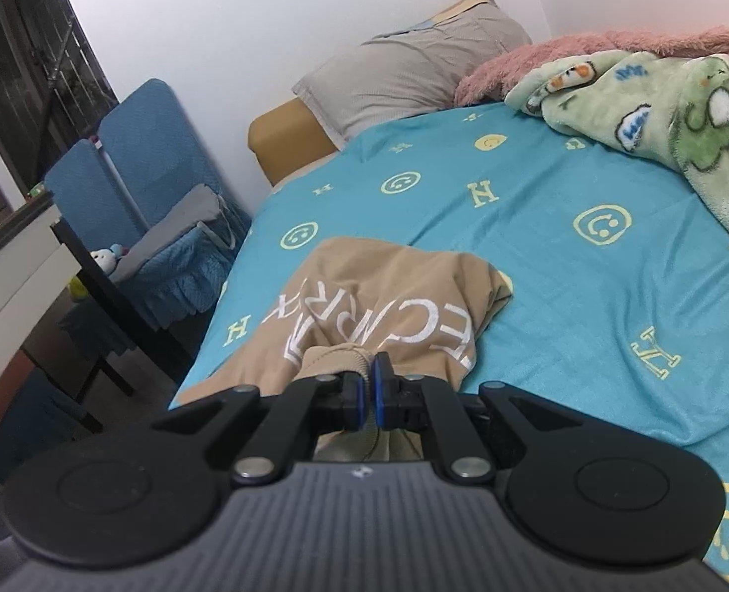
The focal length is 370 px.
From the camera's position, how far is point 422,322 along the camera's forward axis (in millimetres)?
247

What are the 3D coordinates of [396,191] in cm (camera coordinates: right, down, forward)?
(5.5, -17.8, 61.2)

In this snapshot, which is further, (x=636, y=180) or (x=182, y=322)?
(x=182, y=322)

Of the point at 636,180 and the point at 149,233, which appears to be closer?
the point at 636,180

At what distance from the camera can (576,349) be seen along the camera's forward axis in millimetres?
262

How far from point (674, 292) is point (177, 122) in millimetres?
1374

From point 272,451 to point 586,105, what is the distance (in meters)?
0.64

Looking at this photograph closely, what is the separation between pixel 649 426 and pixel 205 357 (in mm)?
511

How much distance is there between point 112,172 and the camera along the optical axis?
3.796 feet

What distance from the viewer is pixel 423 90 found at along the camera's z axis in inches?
33.50

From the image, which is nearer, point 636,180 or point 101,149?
point 636,180

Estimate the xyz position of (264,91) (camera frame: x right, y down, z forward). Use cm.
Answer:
(-32.8, -66.3, 104.8)

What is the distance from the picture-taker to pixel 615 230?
1.154ft

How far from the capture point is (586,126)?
18.26 inches

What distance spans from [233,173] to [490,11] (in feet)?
3.36

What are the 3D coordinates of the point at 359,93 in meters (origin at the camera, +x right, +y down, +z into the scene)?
(-0.013, -0.531, 0.870)

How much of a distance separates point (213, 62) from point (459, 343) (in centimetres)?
122.1

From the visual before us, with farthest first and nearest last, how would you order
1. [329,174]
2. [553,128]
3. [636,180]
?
[329,174] > [553,128] > [636,180]

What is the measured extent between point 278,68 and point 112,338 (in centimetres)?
106.5

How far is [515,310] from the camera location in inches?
12.56

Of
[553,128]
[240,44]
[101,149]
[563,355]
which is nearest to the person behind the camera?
[563,355]

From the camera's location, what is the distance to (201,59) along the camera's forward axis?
0.96 meters

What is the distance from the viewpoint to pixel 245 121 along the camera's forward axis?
1107 millimetres
